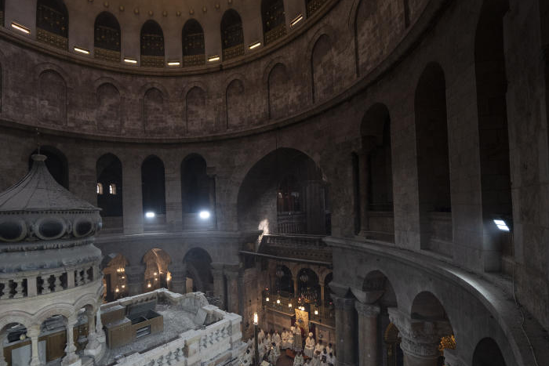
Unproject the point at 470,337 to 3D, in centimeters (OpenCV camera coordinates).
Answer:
(348, 282, 562)

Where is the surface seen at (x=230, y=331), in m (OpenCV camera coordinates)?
(-1.32, 4.39, 8.24)

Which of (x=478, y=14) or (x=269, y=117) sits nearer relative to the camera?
(x=478, y=14)

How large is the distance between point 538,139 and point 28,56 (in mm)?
19379

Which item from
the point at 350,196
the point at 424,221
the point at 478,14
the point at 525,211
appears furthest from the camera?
the point at 350,196

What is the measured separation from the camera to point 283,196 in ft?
92.5

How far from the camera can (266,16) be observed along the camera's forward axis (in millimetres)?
17033

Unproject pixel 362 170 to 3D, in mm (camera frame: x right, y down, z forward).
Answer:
(3139, -405, 11486)

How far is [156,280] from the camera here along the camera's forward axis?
23.0 meters

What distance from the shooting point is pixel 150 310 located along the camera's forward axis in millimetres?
9122

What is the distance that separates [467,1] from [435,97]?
111 inches

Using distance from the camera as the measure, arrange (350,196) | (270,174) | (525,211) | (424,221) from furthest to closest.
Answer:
1. (270,174)
2. (350,196)
3. (424,221)
4. (525,211)

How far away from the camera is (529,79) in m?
3.85

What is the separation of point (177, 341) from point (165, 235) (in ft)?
35.3

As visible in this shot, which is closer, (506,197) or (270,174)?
(506,197)

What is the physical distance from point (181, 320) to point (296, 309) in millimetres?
10819

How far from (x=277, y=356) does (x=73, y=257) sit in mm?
13883

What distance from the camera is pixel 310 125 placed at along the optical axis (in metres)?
14.2

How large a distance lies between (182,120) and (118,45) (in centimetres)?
573

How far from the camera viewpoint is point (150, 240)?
1665 cm

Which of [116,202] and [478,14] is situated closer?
[478,14]

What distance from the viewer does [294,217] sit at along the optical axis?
23226 mm

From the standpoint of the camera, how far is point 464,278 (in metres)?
5.41
